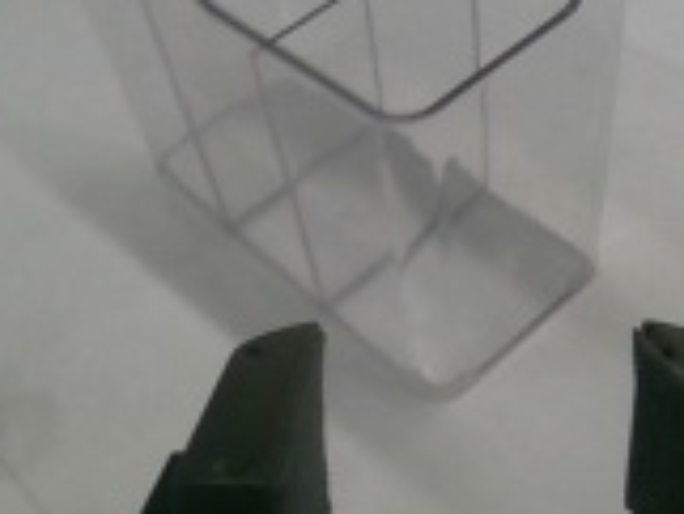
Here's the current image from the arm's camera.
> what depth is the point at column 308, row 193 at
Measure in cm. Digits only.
19.7
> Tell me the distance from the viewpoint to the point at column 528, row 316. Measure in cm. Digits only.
22.2
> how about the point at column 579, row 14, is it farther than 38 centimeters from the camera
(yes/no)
no
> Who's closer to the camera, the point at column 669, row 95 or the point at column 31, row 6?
point at column 669, row 95
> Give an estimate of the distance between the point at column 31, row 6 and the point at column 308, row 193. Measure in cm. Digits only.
20.7
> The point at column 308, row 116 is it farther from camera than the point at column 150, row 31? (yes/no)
no
